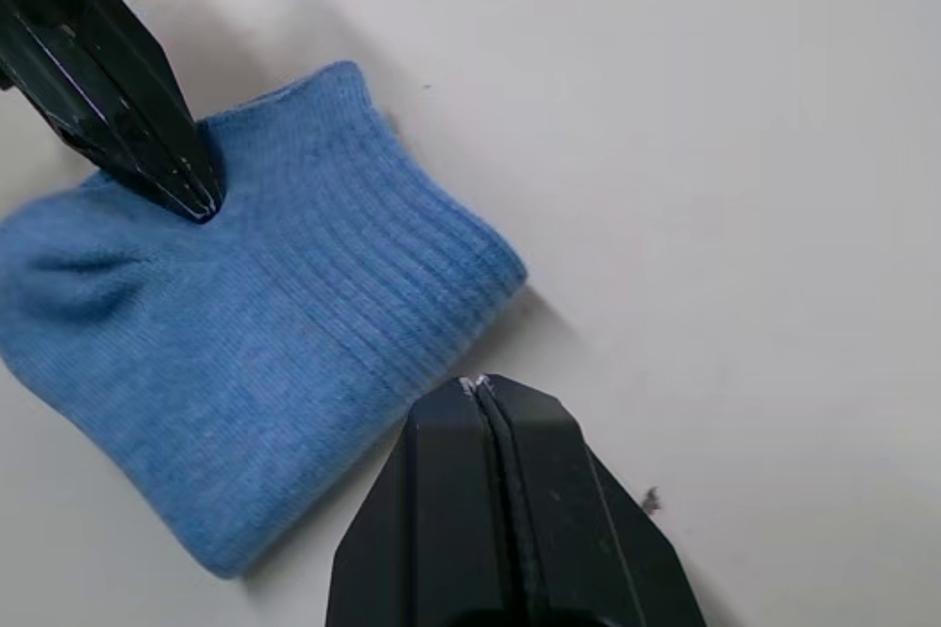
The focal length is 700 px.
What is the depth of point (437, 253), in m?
0.14
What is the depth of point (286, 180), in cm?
16.1
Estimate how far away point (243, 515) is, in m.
0.12
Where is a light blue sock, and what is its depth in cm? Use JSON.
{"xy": [234, 355], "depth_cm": 14.0}
